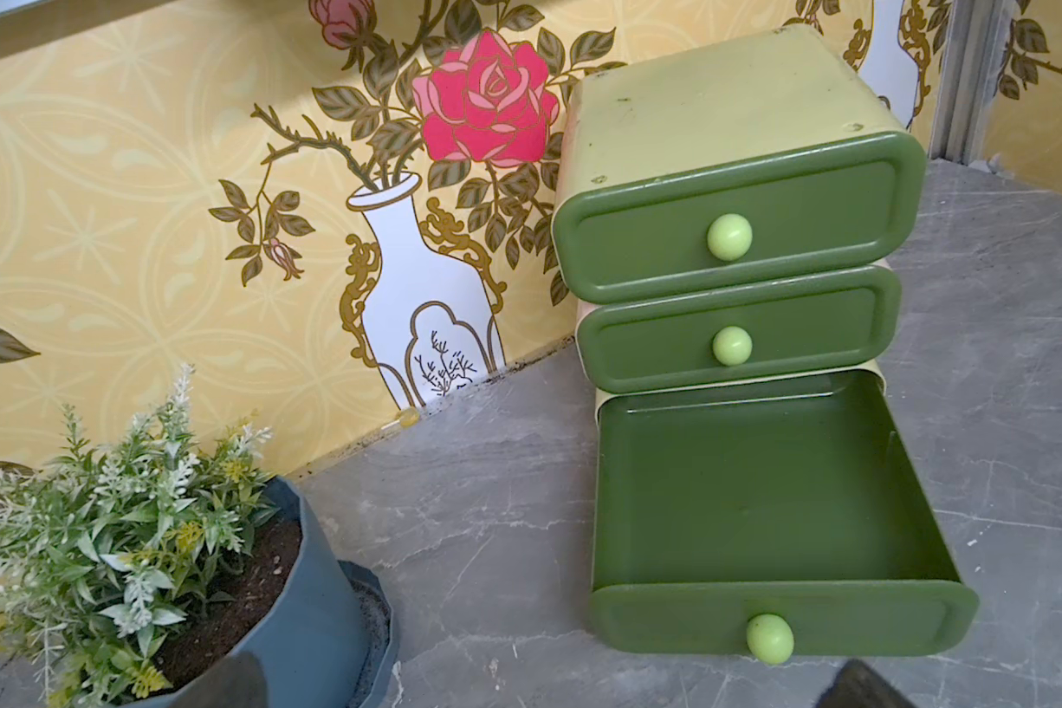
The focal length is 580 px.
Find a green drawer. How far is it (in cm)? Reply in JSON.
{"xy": [817, 321], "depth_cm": 34.5}
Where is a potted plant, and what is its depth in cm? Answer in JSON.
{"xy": [158, 556], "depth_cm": 27.7}
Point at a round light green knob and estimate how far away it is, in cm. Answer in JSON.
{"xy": [730, 231], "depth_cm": 32.0}
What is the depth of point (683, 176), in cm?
31.4
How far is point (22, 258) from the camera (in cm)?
42.1
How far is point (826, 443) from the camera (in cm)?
37.1
